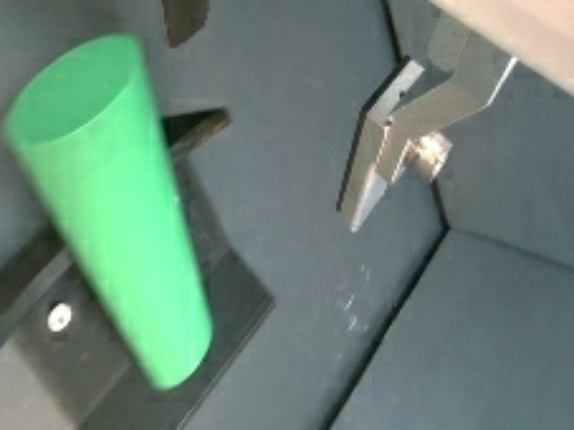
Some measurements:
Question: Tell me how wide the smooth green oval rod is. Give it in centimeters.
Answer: 4.5

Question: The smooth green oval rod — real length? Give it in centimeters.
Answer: 14.1

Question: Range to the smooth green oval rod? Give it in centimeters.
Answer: 11.0

